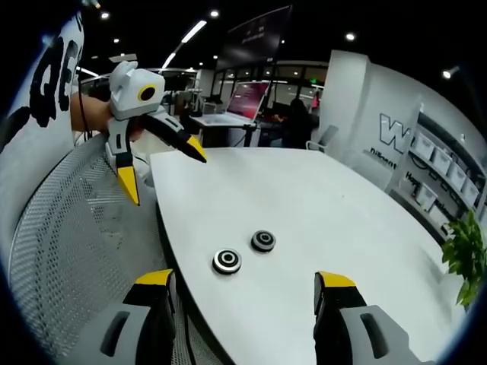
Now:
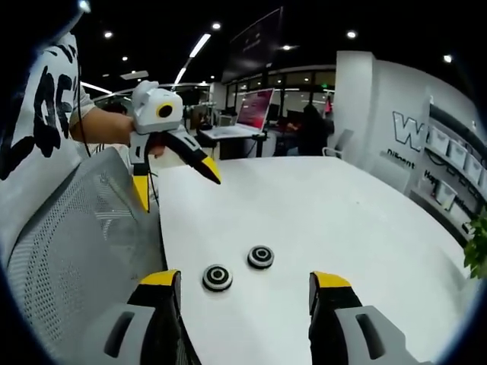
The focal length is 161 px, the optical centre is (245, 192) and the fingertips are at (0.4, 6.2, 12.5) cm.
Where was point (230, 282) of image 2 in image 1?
[239, 265]
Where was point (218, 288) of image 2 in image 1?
[229, 271]
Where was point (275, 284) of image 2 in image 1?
[278, 266]
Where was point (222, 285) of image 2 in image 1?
[233, 267]
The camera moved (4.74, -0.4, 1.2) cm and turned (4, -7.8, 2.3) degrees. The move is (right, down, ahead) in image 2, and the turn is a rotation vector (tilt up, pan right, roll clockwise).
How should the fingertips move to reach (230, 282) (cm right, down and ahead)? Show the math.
Match in image 1: (239, 265)
Lens distortion: too large to triangulate
Depth by eye ≈ 20.0 cm
Right of the camera ≈ -2.2 cm
Down from the camera ≈ 12.6 cm
From the fingertips = (right, down, depth) - fingertips = (-2.2, 12.6, 20.0) - (0.4, 6.2, 12.5) = (-2.6, 6.4, 7.5) cm
If I closed now, would that point be between the fingertips? no
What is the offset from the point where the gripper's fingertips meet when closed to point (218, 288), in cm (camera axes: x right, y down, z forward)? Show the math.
Match in image 1: (229, 271)
Lens distortion: too large to triangulate
Depth by eye ≈ 18.9 cm
Right of the camera ≈ -3.8 cm
Down from the camera ≈ 13.0 cm
From the fingertips = (right, down, depth) - fingertips = (-3.8, 13.0, 18.9) - (0.4, 6.2, 12.5) = (-4.2, 6.8, 6.4) cm
If I closed now, would that point be between the fingertips? no
